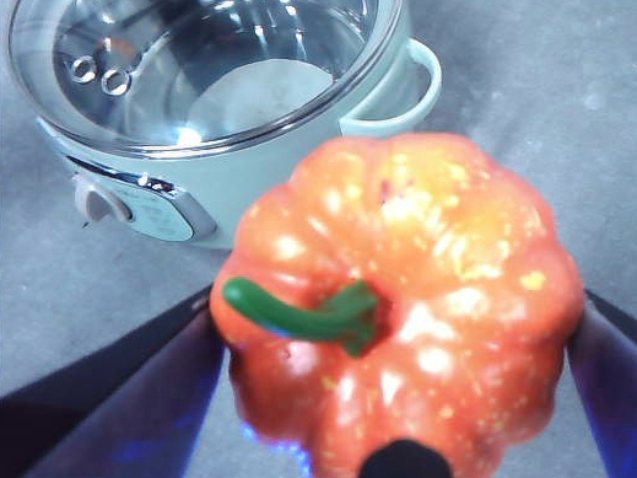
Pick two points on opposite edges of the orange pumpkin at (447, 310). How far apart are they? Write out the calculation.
Real size: about 6.6 cm
Edges: (211, 310), (581, 310)
Size in pixels = 581 - 211 = 370 px
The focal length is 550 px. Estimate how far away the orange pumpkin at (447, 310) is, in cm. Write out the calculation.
Depth = focal length * real size / size in pixels = 550 * 6.6 / 370 = 9.8 cm
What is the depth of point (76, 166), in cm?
31.6
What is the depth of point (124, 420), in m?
0.055
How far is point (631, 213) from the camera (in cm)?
39.9
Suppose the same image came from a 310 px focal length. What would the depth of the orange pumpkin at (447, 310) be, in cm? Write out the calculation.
Depth = focal length * real size / size in pixels = 310 * 6.6 / 370 = 5.5 cm
